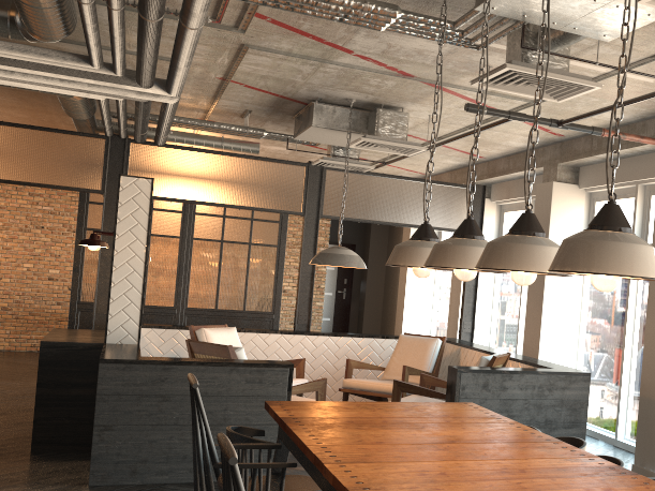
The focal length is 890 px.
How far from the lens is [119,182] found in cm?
779

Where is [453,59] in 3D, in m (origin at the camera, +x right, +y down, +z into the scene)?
(0.88, -1.35, 6.62)

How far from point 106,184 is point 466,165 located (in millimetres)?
4336

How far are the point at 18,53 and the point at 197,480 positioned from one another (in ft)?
12.4

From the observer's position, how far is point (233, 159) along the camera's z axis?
1097 cm

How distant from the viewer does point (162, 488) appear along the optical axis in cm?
653

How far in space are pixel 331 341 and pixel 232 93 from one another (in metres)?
2.81

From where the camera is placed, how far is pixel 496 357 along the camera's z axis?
7505 millimetres

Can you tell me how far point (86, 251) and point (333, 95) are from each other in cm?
426

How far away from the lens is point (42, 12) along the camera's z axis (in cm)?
563

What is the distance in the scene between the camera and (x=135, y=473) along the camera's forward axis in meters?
6.63

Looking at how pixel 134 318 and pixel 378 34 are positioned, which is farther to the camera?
pixel 134 318

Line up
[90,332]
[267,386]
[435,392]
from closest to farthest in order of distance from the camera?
[267,386] < [435,392] < [90,332]

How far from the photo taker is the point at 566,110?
7814 millimetres

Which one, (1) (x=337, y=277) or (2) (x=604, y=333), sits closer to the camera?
(2) (x=604, y=333)

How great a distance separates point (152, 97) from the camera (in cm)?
776

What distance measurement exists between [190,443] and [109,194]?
15.2 feet

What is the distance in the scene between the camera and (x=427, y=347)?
9.64m

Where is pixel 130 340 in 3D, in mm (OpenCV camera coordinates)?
(-1406, 742, 7788)

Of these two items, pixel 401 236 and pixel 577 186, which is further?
pixel 401 236

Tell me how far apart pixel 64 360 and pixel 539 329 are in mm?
4379

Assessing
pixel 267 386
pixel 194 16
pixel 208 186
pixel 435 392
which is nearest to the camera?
pixel 194 16

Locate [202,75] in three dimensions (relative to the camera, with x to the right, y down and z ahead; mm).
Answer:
(-987, -1452, 8652)
